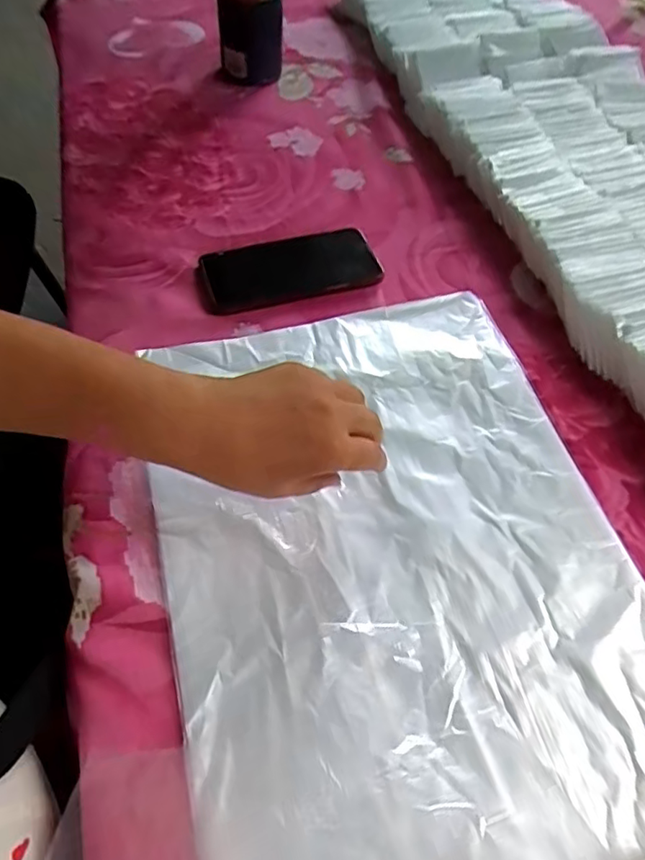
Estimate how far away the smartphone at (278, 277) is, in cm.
54.8
